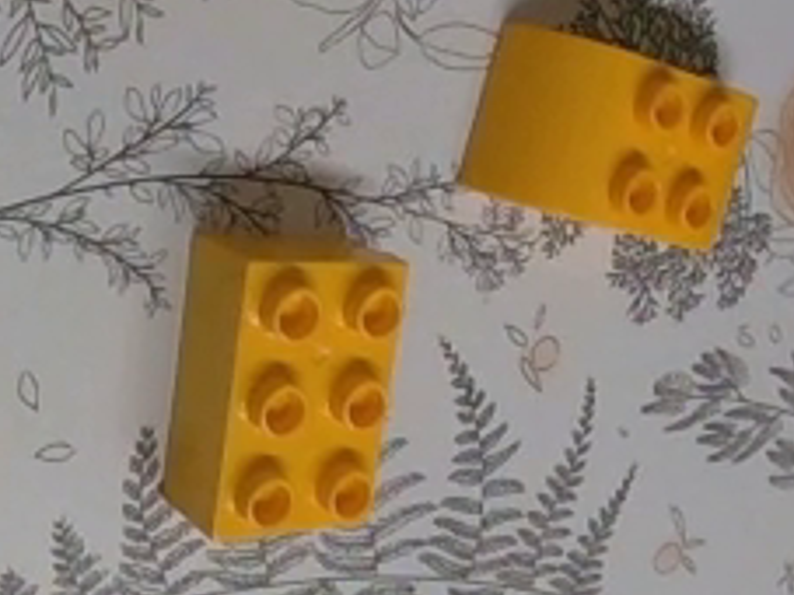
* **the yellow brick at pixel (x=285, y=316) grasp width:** 0.035 meters.
